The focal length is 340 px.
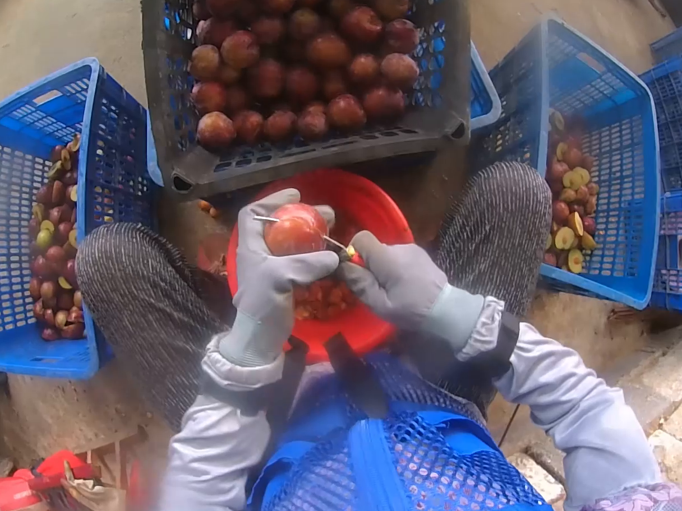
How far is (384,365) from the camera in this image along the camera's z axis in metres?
0.358

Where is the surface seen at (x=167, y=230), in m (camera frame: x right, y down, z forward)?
(-0.406, -0.065, 0.733)

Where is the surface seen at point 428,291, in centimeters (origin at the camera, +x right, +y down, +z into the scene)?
(7.6, 3.1, 29.2)

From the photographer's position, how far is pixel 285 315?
260mm

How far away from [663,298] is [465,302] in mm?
900

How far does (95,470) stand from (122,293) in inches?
20.09

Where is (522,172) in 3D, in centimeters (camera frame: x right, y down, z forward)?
(19.4, -9.3, 32.6)

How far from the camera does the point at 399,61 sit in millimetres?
410

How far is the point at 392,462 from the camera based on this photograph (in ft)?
0.548

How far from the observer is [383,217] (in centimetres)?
52.5

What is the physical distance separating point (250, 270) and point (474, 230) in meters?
0.235

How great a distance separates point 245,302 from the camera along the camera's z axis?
0.259 m

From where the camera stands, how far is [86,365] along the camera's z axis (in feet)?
1.363

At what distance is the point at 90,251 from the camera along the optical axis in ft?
0.884

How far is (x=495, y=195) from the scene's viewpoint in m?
0.333

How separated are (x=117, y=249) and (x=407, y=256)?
0.272 meters
